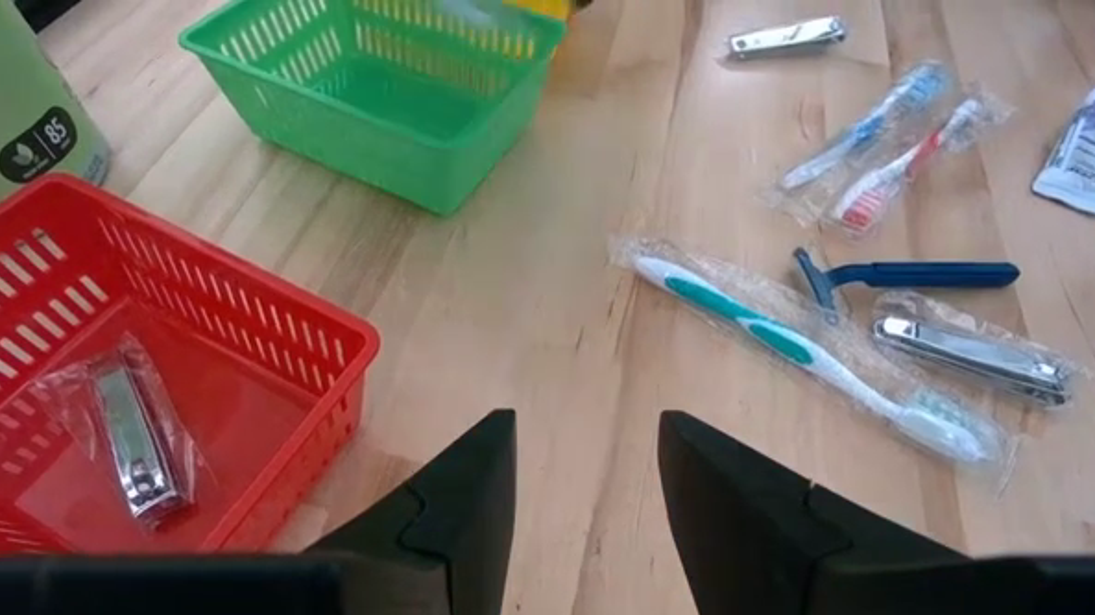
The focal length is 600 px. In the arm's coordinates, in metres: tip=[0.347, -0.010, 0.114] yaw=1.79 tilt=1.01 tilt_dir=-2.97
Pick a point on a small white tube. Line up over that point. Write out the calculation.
Small white tube: at (1075, 178)
Going straight down, the gripper lands at: (541, 607)
Gap right in the picture ≈ 0.304 m
Gap up in the picture ≈ 0.226 m
Picture right, in the arm's axes = (cos(yaw), sin(yaw)) = (cos(1.79), sin(1.79)) = (-0.217, 0.976)
Picture up, in the arm's axes = (-sin(yaw), cos(yaw)) = (-0.976, -0.217)
Move = gap right × picture right + gap up × picture up = 0.304 × (-0.217, 0.976) + 0.226 × (-0.976, -0.217) = (-0.287, 0.248) m
New position = tip + move = (0.347, -0.010) + (-0.287, 0.248) = (0.060, 0.238) m
Distance to move = √((-0.287)² + 0.248²) = 0.379 m
Lined up already (within 0.02 m)? 0.379 ≥ 0.02, so no
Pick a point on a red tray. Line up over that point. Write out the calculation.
Red tray: at (71, 270)
Going straight down, the gripper lands at: (541, 607)
Gap right in the picture ≈ -0.188 m
Gap up in the picture ≈ 0.113 m
Picture right, in the arm's axes = (cos(yaw), sin(yaw)) = (cos(1.79), sin(1.79)) = (-0.217, 0.976)
Picture up, in the arm's axes = (-sin(yaw), cos(yaw)) = (-0.976, -0.217)
Move = gap right × picture right + gap up × picture up = -0.188 × (-0.217, 0.976) + 0.113 × (-0.976, -0.217) = (-0.069, -0.208) m
New position = tip + move = (0.347, -0.010) + (-0.069, -0.208) = (0.278, -0.218) m
Distance to move = √((-0.069)² + (-0.208)²) = 0.219 m
Lined up already (within 0.02 m)? 0.219 ≥ 0.02, so no
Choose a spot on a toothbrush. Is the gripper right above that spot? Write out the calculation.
Toothbrush: at (927, 418)
Going straight down, the gripper lands at: (541, 607)
Gap right in the picture ≈ 0.156 m
Gap up in the picture ≈ 0.069 m
Picture right, in the arm's axes = (cos(yaw), sin(yaw)) = (cos(1.79), sin(1.79)) = (-0.217, 0.976)
Picture up, in the arm's axes = (-sin(yaw), cos(yaw)) = (-0.976, -0.217)
Move = gap right × picture right + gap up × picture up = 0.156 × (-0.217, 0.976) + 0.069 × (-0.976, -0.217) = (-0.101, 0.137) m
New position = tip + move = (0.347, -0.010) + (-0.101, 0.137) = (0.246, 0.127) m
Distance to move = √((-0.101)² + 0.137²) = 0.170 m
Lined up (within 0.02 m)? 0.170 ≥ 0.02, so no
